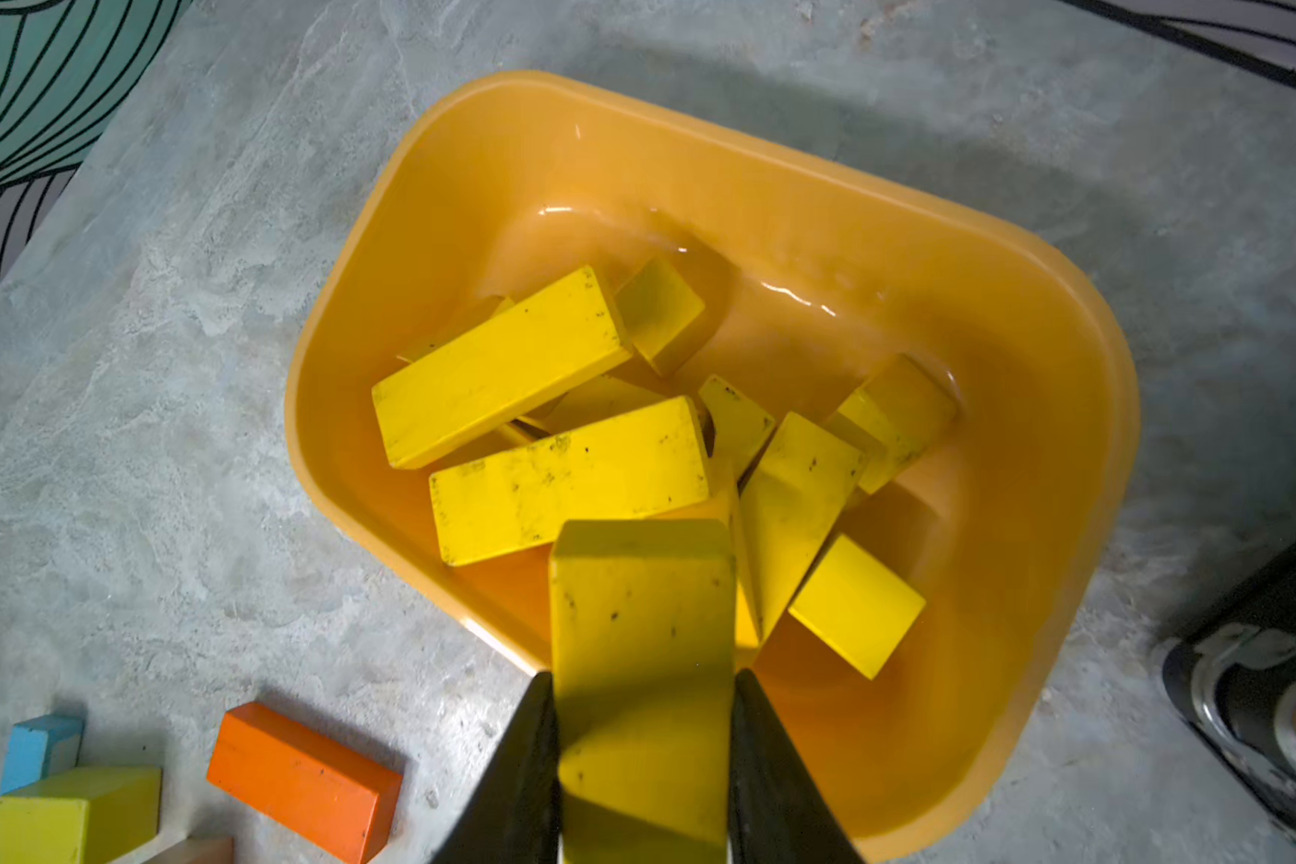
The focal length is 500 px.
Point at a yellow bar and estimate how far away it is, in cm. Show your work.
Pixel: (642, 629)
Edges: (553, 690), (734, 690)
Size in the image = 734 - 553 = 181 px
True size ≈ 2.8 cm
Depth = focal length · true size / size in the image = 500 · 2.8 / 181 = 7.7 cm
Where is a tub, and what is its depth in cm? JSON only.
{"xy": [760, 148], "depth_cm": 15.4}
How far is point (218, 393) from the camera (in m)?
0.264
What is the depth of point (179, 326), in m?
0.278
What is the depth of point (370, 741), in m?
0.215
